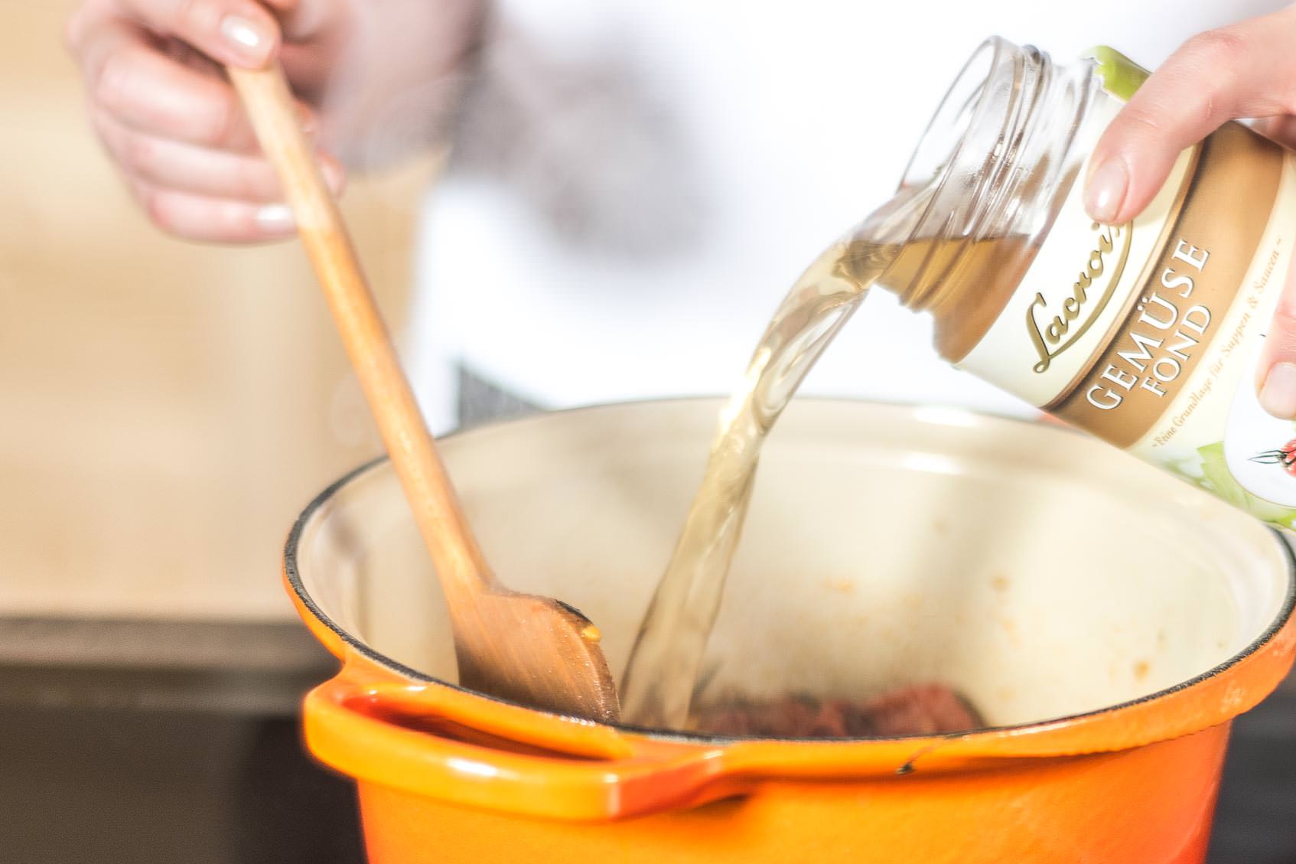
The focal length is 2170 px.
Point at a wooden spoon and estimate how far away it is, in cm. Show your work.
Location: (469, 586)
Edge pixels: (239, 70), (553, 709)
Size in the image = sqrt((553 - 239)^2 + (709 - 70)^2) = 712 px
Actual size ≈ 18.1 cm
Depth = focal length * actual size / size in the image = 2170 * 18.1 / 712 = 55.2 cm
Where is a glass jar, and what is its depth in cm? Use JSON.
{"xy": [1154, 298], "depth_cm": 50.3}
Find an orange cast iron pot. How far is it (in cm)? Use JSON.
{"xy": [773, 853], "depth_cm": 46.3}
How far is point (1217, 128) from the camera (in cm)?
50.8
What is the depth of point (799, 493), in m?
0.664
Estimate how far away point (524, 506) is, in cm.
63.0
